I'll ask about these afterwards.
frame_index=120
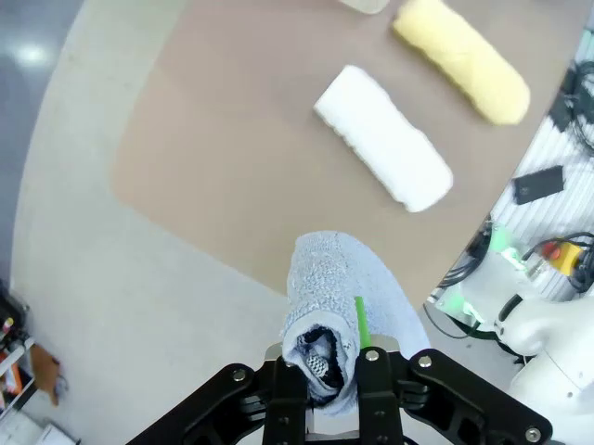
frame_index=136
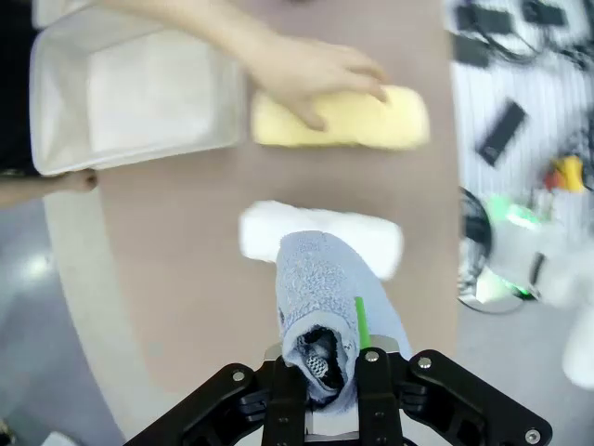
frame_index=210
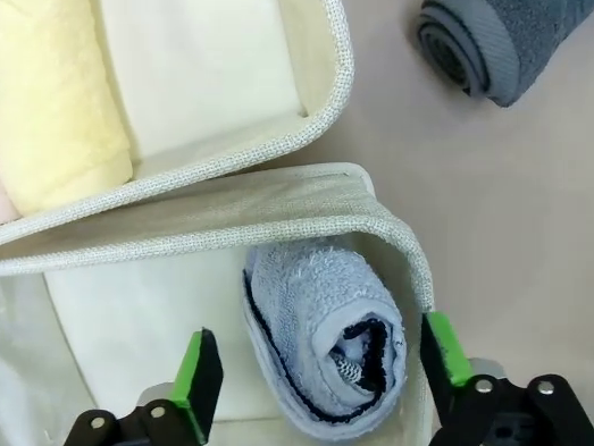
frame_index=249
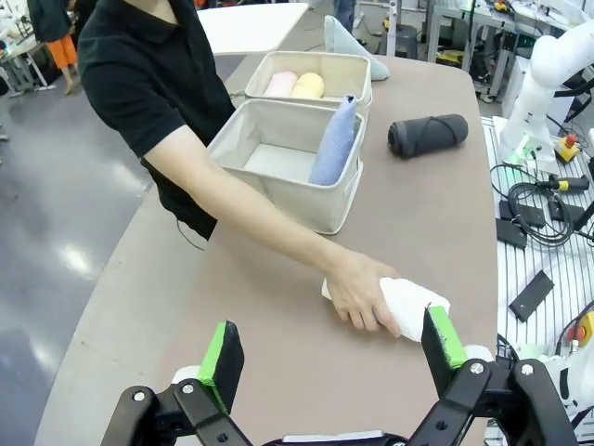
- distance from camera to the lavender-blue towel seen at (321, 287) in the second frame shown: 0.129 m
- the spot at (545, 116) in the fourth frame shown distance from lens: 0.789 m
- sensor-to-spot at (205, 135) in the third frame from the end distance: 0.480 m
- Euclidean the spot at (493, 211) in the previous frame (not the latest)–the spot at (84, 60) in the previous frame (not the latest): 0.300 m
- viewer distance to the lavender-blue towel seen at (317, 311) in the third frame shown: 0.115 m
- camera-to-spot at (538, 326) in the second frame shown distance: 1.104 m
